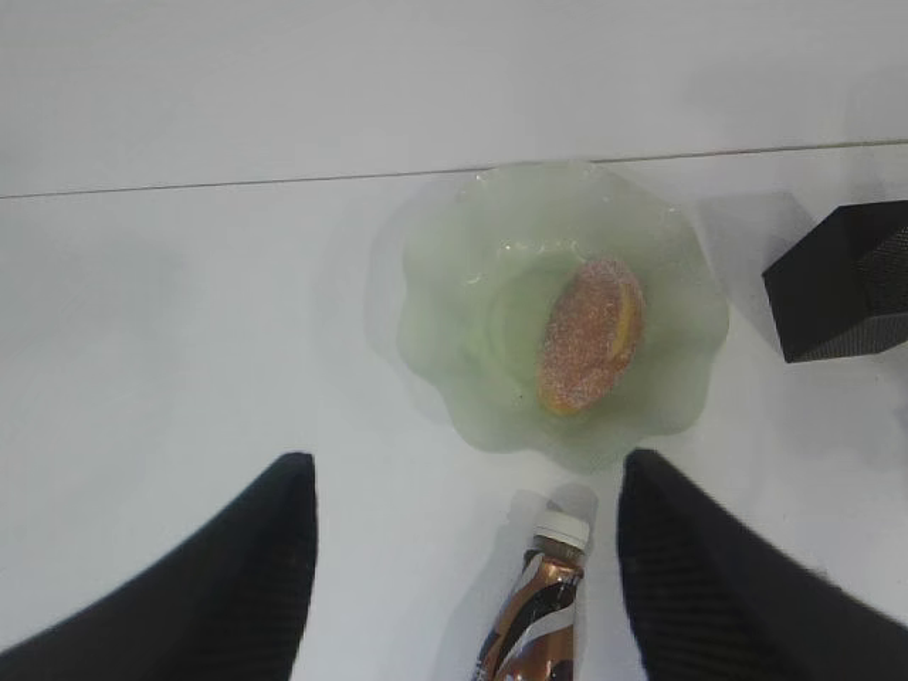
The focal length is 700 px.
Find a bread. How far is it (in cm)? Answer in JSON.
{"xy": [589, 336], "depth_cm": 44.7}
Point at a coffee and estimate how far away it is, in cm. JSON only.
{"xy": [538, 617], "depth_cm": 40.8}
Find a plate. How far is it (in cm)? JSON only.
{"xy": [441, 319], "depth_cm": 48.6}
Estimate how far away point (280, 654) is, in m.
0.100
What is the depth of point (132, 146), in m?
0.557
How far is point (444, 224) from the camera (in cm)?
48.7
